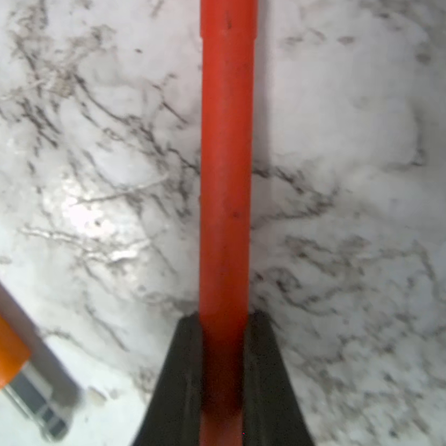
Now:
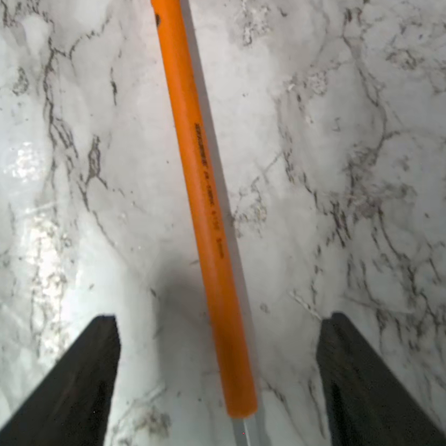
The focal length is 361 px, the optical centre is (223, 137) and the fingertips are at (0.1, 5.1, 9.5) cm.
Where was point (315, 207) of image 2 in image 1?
[3, 119]
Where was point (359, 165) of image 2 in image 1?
[29, 36]
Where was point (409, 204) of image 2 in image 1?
[110, 49]
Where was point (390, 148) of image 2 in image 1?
out of view
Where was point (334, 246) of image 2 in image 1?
[45, 151]
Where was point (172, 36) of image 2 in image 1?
out of view
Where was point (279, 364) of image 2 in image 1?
[48, 304]
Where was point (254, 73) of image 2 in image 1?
out of view
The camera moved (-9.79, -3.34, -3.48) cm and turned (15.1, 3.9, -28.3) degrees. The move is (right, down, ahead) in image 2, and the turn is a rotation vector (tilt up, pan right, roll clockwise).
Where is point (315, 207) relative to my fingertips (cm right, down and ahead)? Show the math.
Same point in image 1: (3, 119)
Lens distortion: small
With the camera's turn undone = (3, 119) rotated by (-15.1, -3.9, 28.3) degrees = (-14, 100)
Parallax in x = -14 - 315 = -329 px
Pixels from centre = -14 - 223 = -237 px
Depth = (focal length * move right - pixels from centre * move ahead) / parallax = (361 * (-9.79) - (-237) * (-3.48)) / (-329) = (-3534.19 - 824.76) / (-329) = -4358.95 / (-329) = 13.2 cm
Right of the camera ≈ 3.4 cm
Down from the camera ≈ 2.4 cm
Offset = (right, down, depth) - fingertips = (3.4, 2.4, 13.2) - (0.1, 5.1, 9.5) = (3.3, -2.7, 3.7) cm
Between the fingers? no
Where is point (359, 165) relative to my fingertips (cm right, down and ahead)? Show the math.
Same point in image 1: (29, 36)
Lens distortion: small
With the camera's turn undone = (29, 36) rotated by (-15.1, -3.9, 28.3) degrees = (59, 47)
Parallax in x = 59 - 359 = -300 px
Pixels from centre = 59 - 223 = -164 px
Depth = (focal length * move right - pixels from centre * move ahead) / parallax = (361 * (-9.79) - (-164) * (-3.48)) / (-300) = (-3534.19 - 570.72) / (-300) = -4104.91 / (-300) = 13.7 cm
Right of the camera = (x - centre x) * depth / focal length = (359 - 223) * 13.7 / 361 = 5.2 cm
Down from the camera = (y - centre y) * depth / focal length = (165 - 137) * 13.7 / 361 = 1.1 cm
Offset = (right, down, depth) - fingertips = (5.2, 1.1, 13.7) - (0.1, 5.1, 9.5) = (5.1, -4.0, 4.2) cm
Between the fingers? no
